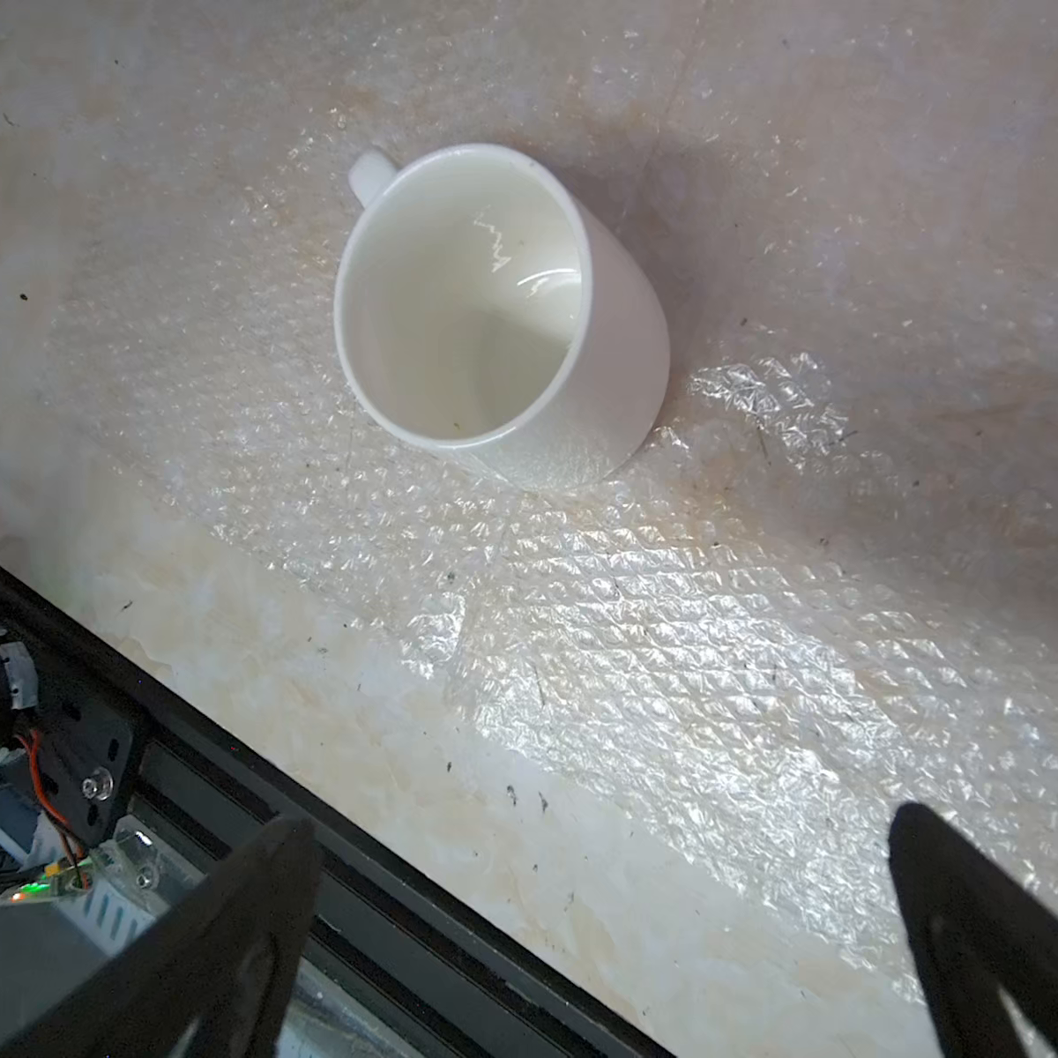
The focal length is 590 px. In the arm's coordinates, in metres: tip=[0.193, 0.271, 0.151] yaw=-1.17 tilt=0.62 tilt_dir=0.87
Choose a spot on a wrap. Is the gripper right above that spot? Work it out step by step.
Wrap: at (784, 659)
Going straight down, the gripper lands at: (718, 685)
Offset right in the image ≈ 0.025 m
Offset up in the image ≈ 0.010 m
Image right, in the arm's axes = (cos(yaw), sin(yaw)) = (cos(-1.17), sin(-1.17)) = (0.390, -0.921)
Image up, in the arm's axes = (-sin(yaw), cos(yaw)) = (0.921, 0.390)
Move = offset right × image right + offset up × image up = 0.025 × (0.390, -0.921) + 0.010 × (0.921, 0.390) = (0.019, -0.019) m
Goal = tip + move = (0.193, 0.271) + (0.019, -0.019) = (0.212, 0.252) m
Distance to move = √(0.019² + (-0.019)²) = 0.027 m
Lined up (within 0.02 m)? 0.027 ≥ 0.02, so no
